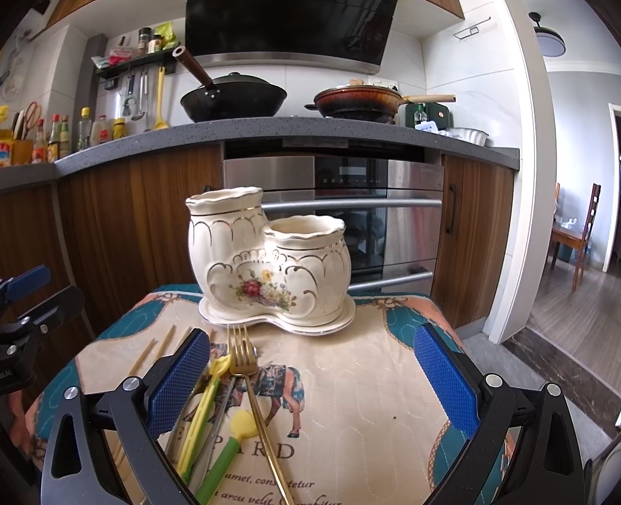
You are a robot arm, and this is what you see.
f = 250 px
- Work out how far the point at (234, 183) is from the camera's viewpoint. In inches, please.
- 20.0 inches
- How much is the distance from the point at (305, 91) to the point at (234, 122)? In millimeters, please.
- 719 millimeters
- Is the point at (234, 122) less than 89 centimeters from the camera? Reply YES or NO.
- YES
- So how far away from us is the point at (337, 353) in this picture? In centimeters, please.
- 23.3 centimeters
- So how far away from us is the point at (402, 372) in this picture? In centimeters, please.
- 20.0 centimeters
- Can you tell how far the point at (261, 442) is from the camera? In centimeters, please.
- 13.5 centimeters
